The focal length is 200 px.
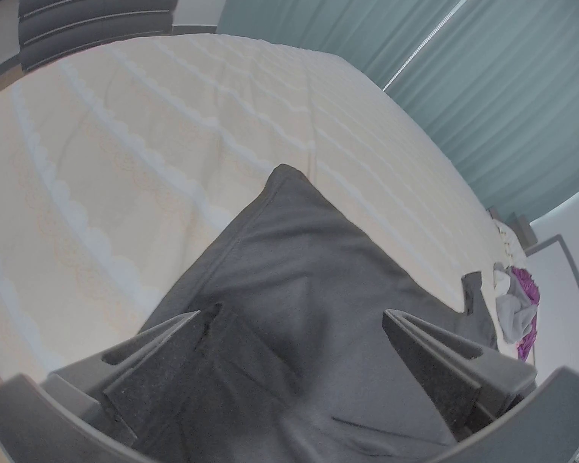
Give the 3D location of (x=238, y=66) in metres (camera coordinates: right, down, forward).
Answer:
(-0.094, -0.296, 0.277)

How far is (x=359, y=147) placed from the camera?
318mm

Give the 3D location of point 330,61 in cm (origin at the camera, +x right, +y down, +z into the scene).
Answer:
(17.7, -72.9, 65.6)

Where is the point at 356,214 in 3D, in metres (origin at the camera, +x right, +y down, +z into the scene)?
(0.081, -0.020, 0.228)

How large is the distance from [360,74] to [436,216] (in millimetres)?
938

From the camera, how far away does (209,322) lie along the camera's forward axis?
111mm

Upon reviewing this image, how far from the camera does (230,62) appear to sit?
27.2 cm

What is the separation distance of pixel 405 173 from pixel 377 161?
0.104 meters

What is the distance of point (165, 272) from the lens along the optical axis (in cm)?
11.3

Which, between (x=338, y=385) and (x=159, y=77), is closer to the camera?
(x=338, y=385)

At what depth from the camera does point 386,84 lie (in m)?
1.026

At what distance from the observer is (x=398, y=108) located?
806 millimetres

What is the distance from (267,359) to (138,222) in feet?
0.419

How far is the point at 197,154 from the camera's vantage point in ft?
0.532

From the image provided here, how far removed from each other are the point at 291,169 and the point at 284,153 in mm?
32

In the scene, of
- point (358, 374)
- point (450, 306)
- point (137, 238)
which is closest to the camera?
point (137, 238)

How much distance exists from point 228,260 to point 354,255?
0.390 ft

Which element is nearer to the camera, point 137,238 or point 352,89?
point 137,238

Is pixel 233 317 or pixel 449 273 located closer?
pixel 233 317

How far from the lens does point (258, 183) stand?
0.180 m

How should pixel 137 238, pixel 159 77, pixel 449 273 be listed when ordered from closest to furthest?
1. pixel 137 238
2. pixel 159 77
3. pixel 449 273

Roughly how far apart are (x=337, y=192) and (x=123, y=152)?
0.225 meters

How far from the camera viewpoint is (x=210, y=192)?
0.153 meters
